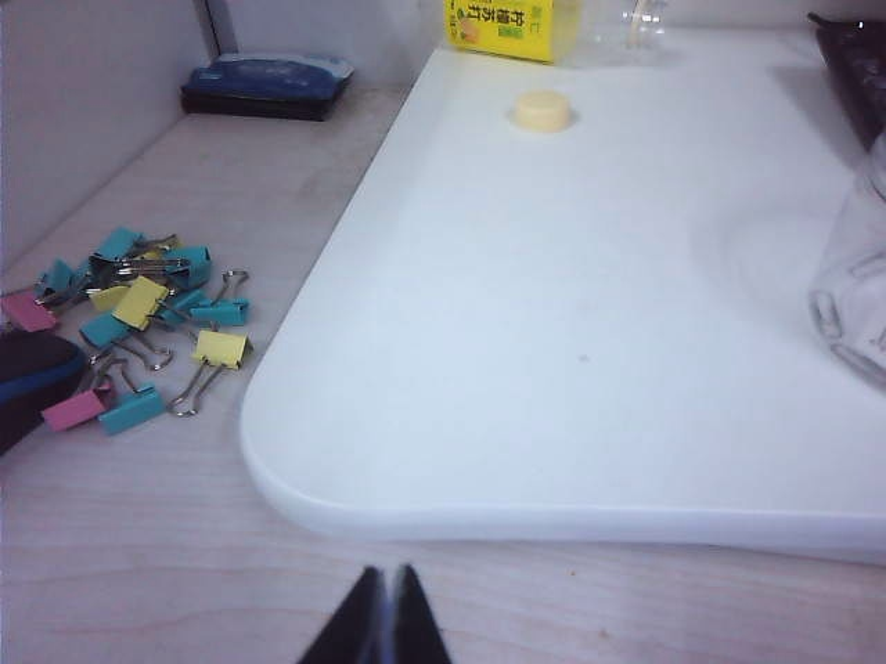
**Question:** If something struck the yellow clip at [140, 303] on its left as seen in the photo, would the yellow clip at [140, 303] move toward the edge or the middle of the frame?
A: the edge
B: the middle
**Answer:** B

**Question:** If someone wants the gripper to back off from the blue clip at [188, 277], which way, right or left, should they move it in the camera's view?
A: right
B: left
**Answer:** A

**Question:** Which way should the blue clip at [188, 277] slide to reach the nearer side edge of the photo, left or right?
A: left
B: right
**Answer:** A

